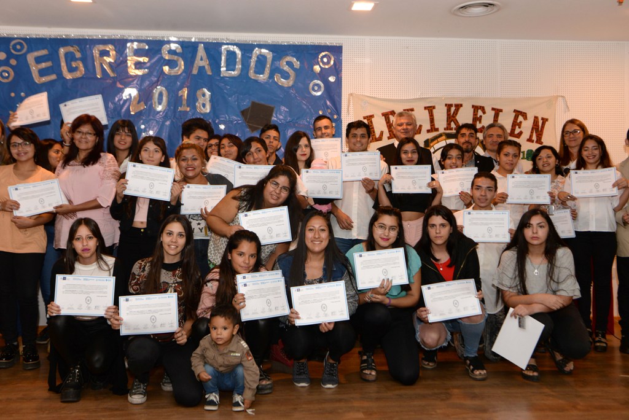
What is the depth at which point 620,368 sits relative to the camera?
169 inches

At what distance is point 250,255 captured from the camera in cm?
378

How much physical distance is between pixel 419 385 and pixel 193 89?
4174 millimetres

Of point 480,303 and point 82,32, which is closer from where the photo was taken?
point 480,303

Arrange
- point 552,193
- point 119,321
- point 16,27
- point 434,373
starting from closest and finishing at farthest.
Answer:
point 119,321 < point 434,373 < point 552,193 < point 16,27

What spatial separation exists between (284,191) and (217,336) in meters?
1.32

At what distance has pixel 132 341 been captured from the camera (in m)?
3.58

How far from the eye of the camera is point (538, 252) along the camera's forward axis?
168 inches

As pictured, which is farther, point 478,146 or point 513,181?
point 478,146

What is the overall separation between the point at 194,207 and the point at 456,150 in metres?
2.51

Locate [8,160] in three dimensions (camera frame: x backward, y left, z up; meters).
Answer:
(-4.73, 2.62, 0.42)

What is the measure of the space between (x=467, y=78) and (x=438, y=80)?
0.36 m

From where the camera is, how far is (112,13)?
5.75 m

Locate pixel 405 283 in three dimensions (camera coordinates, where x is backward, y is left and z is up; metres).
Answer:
(-4.02, -0.66, -0.54)

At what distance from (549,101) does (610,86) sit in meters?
0.82

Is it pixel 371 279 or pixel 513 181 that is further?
pixel 513 181

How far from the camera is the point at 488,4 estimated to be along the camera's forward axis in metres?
5.49

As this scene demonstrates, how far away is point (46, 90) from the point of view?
617 cm

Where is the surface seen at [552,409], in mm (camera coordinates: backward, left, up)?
(-3432, -1479, -1239)

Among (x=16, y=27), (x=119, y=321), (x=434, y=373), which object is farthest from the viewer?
(x=16, y=27)

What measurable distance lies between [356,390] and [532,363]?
52.4 inches

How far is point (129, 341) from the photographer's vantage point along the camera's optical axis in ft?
11.9

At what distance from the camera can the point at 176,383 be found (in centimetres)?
350
